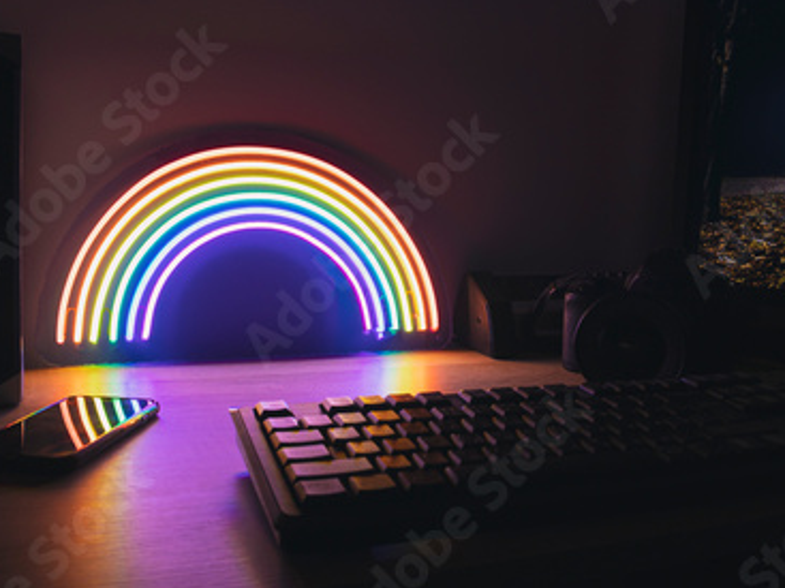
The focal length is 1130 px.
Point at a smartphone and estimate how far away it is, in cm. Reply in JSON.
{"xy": [60, 435], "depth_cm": 62.1}
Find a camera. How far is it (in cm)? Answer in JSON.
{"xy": [642, 321], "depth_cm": 79.0}
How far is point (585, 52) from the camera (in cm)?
98.5
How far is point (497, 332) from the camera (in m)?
0.872
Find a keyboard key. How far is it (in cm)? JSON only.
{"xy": [328, 469], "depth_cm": 54.1}
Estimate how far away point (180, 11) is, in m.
0.856
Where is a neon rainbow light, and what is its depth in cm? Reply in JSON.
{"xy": [227, 210], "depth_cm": 85.4}
